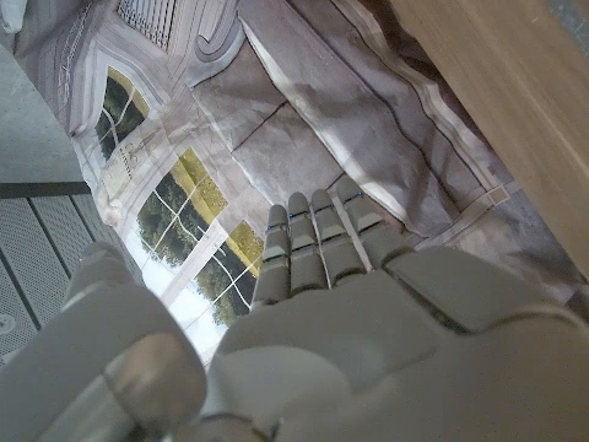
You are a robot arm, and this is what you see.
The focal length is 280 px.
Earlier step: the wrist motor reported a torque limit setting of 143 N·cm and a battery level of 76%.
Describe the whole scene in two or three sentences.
A jointed robot hand reaches forward from the bottom of the view, with its fingers pointing away from the camera. Beyond it is a wrinkled printed fabric showing windows with greenery behind them. A wooden surface is on the right, and a dark grey panel with perforated strips is on the left.
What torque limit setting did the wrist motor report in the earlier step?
The wrist motor reported a torque limit setting of 143 N·cm.
How far from the printed curtain at 198,184 is pixel 450,198? Use a full sentence.
A string stretched from pixel 450,198 to the printed curtain at 198,184 would measure 480 mm.
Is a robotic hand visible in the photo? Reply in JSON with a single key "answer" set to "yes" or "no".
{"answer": "yes"}
Estimate the camera's range to the printed curtain at 198,184. Use a full sentence.
The depth at the printed curtain at 198,184 is 564 mm.
I'm trying to figure out if pixel 527,53 or pixel 293,36 is closer to the camera. Which? Use a full sentence.
Between pixel 527,53 and pixel 293,36, the one closer to the camera is pixel 527,53.
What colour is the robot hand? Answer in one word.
Grey
